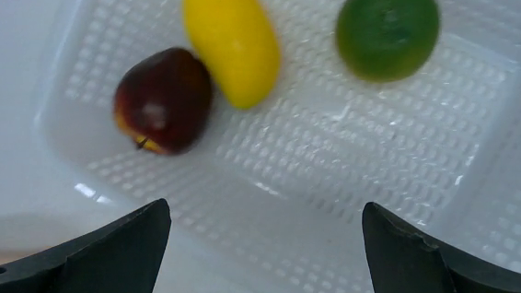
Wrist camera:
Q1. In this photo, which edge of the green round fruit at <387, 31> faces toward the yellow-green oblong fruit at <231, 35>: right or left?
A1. left

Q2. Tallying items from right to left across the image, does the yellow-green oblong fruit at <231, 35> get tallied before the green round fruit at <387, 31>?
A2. no

